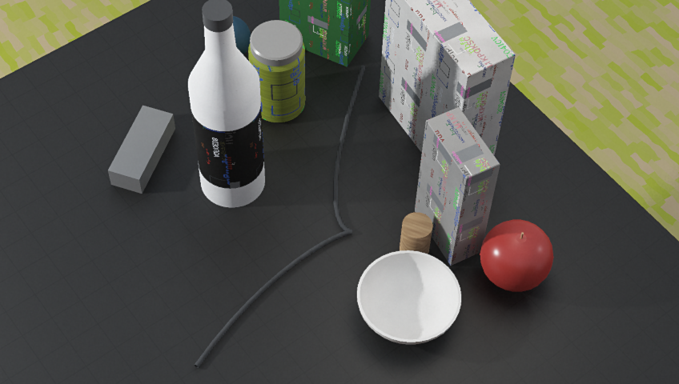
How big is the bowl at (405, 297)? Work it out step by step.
Physical size: about 11.3 cm
Edges: (357, 297), (460, 297)
Apparent size = 460 - 357 = 103 px
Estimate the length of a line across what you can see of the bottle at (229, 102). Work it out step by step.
Physical size: about 7.4 cm
Edges: (191, 105), (260, 101)
Apparent size = sqrt((260 - 191)^2 + (105 - 101)^2) = 69 px
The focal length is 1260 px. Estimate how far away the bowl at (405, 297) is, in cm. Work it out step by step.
Distance from the camera = focal length * physical size / apparent size = 1260 * 11.3 / 103 = 138.2 cm
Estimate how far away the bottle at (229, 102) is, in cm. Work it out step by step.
Distance from the camera = focal length * physical size / apparent size = 1260 * 7.4 / 69 = 135.1 cm
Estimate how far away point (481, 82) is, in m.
1.339
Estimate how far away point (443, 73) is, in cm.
136.4
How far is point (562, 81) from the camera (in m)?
2.677
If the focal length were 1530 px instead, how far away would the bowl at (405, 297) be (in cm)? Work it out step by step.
Distance from the camera = focal length * physical size / apparent size = 1530 * 11.3 / 103 = 167.9 cm
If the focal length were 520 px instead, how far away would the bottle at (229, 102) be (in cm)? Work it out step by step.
Distance from the camera = focal length * physical size / apparent size = 520 * 7.4 / 69 = 55.8 cm
